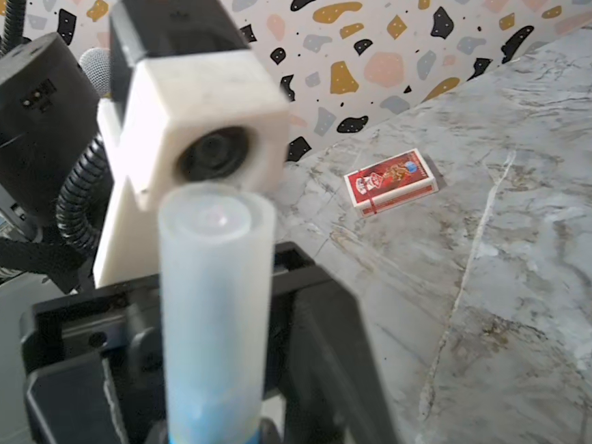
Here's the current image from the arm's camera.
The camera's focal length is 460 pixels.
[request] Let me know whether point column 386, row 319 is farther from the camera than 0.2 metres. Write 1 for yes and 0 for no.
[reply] 1
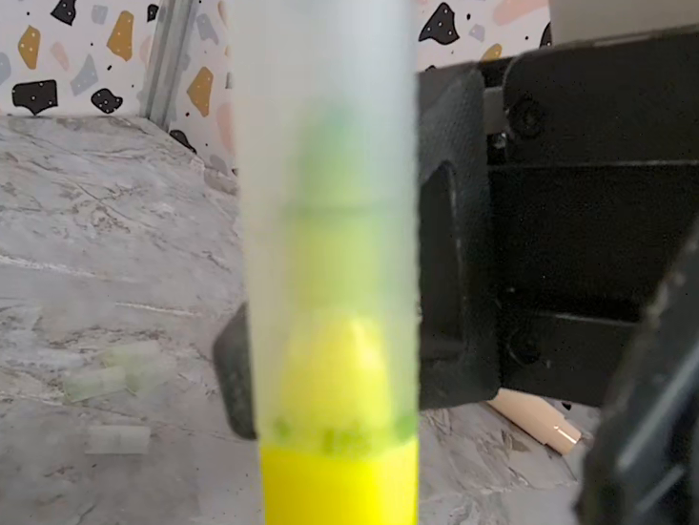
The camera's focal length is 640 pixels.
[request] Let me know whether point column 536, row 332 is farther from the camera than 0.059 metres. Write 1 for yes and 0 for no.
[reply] 1
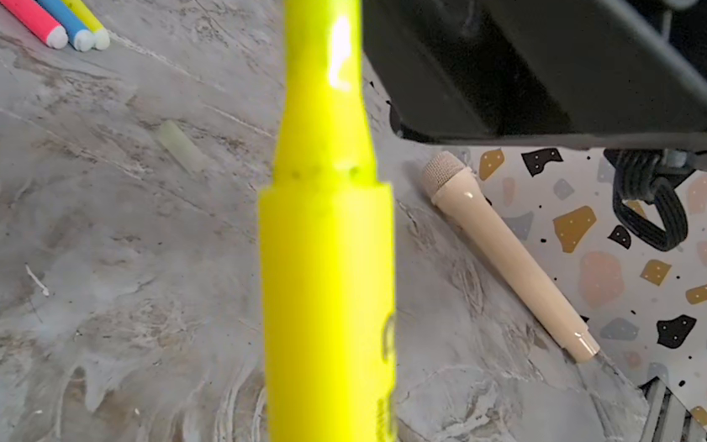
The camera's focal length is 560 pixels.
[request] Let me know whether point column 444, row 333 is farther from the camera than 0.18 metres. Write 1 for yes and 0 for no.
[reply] 1
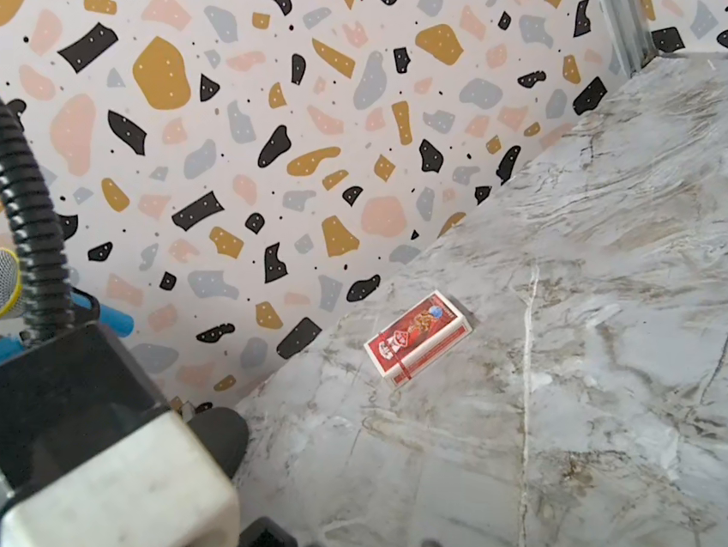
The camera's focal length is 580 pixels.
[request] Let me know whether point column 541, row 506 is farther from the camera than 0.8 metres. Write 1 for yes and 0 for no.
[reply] 0
